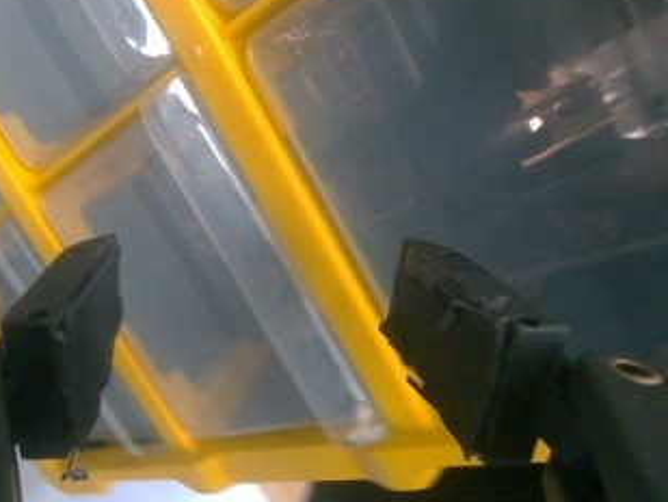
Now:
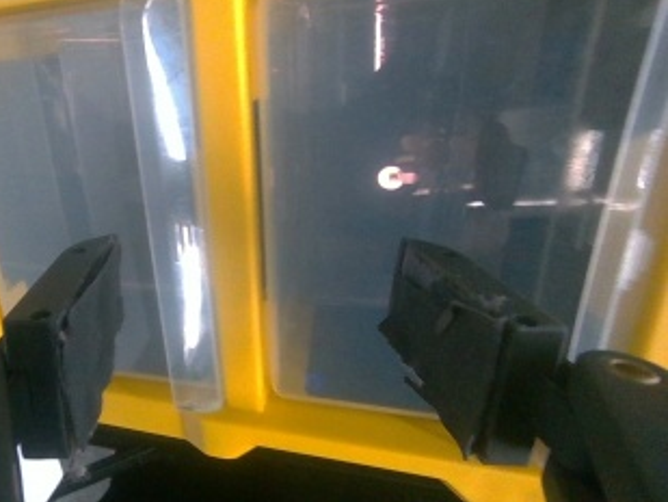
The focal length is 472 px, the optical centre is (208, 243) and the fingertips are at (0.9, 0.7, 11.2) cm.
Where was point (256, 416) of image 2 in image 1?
[426, 435]
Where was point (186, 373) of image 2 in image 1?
[332, 408]
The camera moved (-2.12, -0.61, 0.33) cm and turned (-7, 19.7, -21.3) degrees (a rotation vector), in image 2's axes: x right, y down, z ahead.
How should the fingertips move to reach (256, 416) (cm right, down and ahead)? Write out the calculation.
Same point in image 1: (426, 435)
Lens distortion: small
With the camera's turn undone = (426, 435) rotated by (7, -19.7, 21.3) degrees = (185, 391)
Shift in x = 185 − 256 = -71 px
Pixels from centre = 185 − 208 = -23 px
Depth = (focal length × move right − pixels from centre × move ahead) / shift = (472 × (-2.12) − (-23) × 0.33) / (-71) = (-1000.64 − (-7.59)) / (-71) = -993.05 / (-71) = 14.0 cm
Right of the camera = (x − centre x) × depth / focal length = (256 − 208) × 14.0 / 472 = 1.4 cm
Down from the camera = (y − centre y) × depth / focal length = (416 − 243) × 14.0 / 472 = 5.1 cm
Offset = (right, down, depth) − fingertips = (1.4, 5.1, 14.0) − (0.9, 0.7, 11.2) = (0.5, 4.4, 2.8) cm
Is that point where the fingertips would close? no
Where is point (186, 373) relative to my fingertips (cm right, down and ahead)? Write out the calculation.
Same point in image 1: (332, 408)
Lens distortion: small
With the camera's turn undone = (332, 408) rotated by (7, -19.7, 21.3) degrees = (114, 348)
Shift in x = 114 − 186 = -72 px
Pixels from centre = 114 − 208 = -94 px
Depth = (focal length × move right − pixels from centre × move ahead) / shift = (472 × (-2.12) − (-94) × 0.33) / (-72) = (-1000.64 − (-31.02)) / (-72) = -969.62 / (-72) = 13.5 cm
Right of the camera = (x − centre x) × depth / focal length = (186 − 208) × 13.5 / 472 = -0.6 cm
Down from the camera = (y − centre y) × depth / focal length = (373 − 243) × 13.5 / 472 = 3.7 cm
Offset = (right, down, depth) − fingertips = (-0.6, 3.7, 13.5) − (0.9, 0.7, 11.2) = (-1.5, 3.0, 2.3) cm
Is that point where the fingertips would close? no
